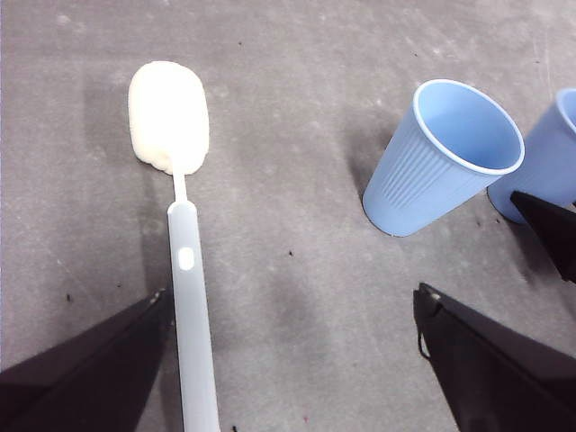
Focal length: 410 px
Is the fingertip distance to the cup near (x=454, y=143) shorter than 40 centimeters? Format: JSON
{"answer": true}
